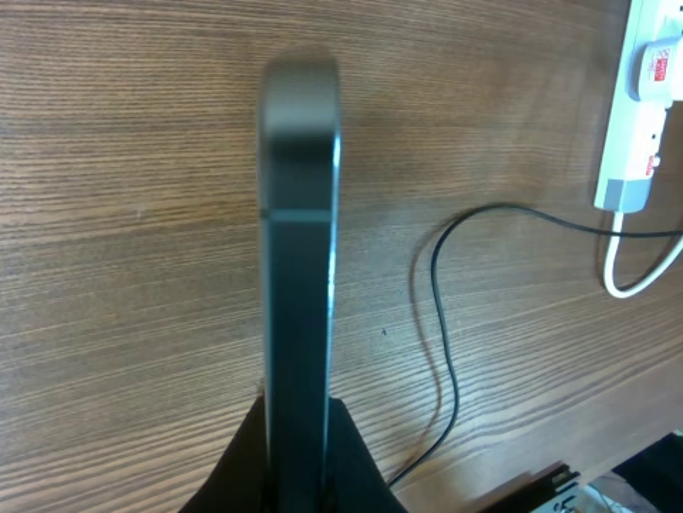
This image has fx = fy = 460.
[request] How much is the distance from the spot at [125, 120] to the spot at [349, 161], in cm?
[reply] approx. 14.0 cm
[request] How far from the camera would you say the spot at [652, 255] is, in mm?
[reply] approx. 560 mm
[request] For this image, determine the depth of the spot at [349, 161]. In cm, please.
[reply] approx. 30.8 cm
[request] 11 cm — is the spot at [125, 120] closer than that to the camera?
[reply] no
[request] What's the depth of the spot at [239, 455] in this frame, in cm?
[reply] approx. 6.7 cm
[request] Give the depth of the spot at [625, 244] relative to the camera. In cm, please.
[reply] approx. 52.2 cm
